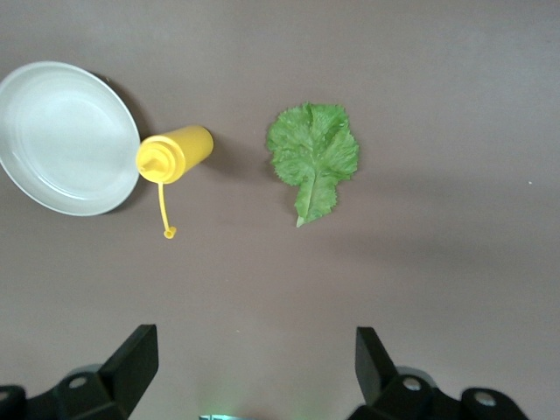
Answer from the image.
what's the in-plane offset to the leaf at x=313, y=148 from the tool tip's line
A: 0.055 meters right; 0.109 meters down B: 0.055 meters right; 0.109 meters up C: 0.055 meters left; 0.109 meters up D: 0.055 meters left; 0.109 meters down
B
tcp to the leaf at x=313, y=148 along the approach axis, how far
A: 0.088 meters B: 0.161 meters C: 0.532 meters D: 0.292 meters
D
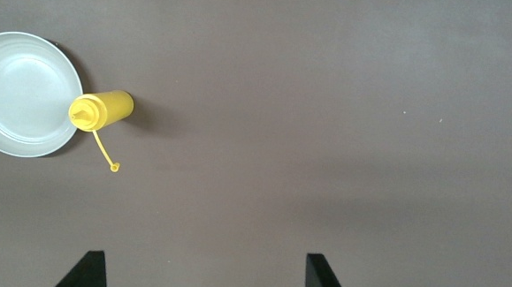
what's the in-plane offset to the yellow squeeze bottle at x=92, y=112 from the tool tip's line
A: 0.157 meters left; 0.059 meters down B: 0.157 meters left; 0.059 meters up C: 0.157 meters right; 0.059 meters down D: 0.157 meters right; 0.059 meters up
B
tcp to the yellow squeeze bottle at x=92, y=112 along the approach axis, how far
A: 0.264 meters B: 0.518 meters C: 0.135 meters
A
